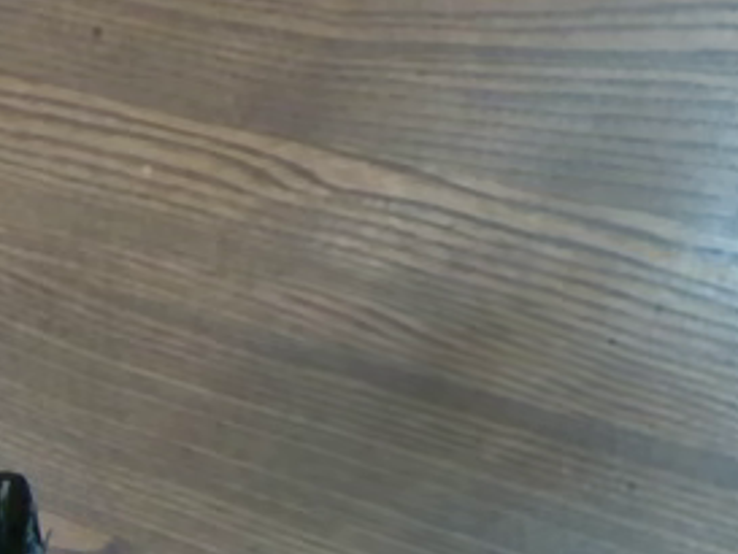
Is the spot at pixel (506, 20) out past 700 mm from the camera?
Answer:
No.
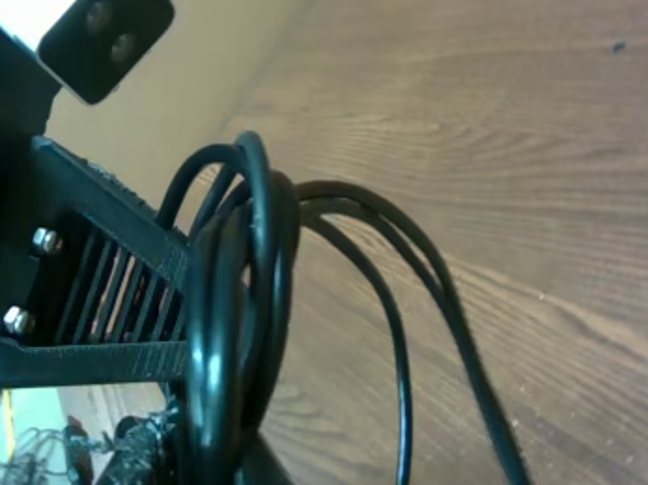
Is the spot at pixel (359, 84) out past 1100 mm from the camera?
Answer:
No.
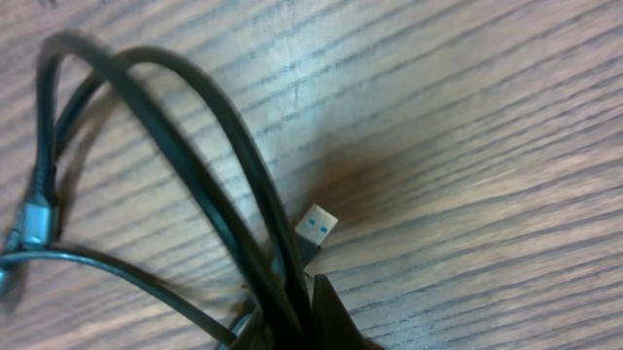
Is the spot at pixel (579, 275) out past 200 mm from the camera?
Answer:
No.
